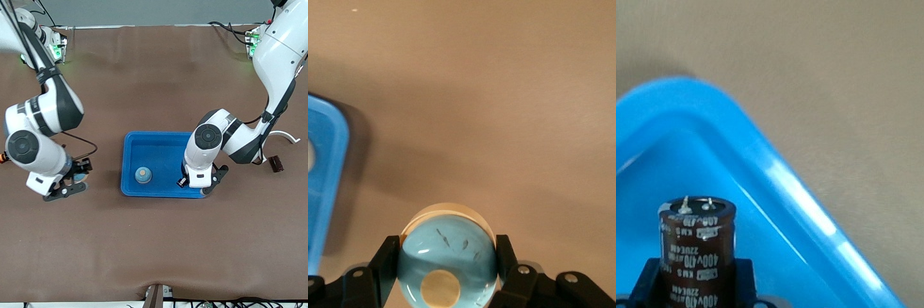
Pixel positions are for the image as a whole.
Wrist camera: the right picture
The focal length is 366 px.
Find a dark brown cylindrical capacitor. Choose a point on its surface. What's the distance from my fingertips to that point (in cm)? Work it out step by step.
Where the fingertips would meet: pixel (698, 292), depth ~ 16.4 cm
Dark brown cylindrical capacitor: pixel (697, 250), depth ~ 13.4 cm
Forward = object depth - fingertip depth = 13.4 - 16.4 = -3.0 cm
Right of the fingertips ~ 0.1 cm
Down from the fingertips ~ -2.7 cm
Distance = sqrt(forward**2 + right**2 + down**2) = sqrt((-3.0)**2 + 0.1**2 + (-2.7)**2) = 4.0 cm
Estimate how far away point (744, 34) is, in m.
0.187
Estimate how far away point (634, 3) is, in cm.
18.1
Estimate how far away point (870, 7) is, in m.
0.189
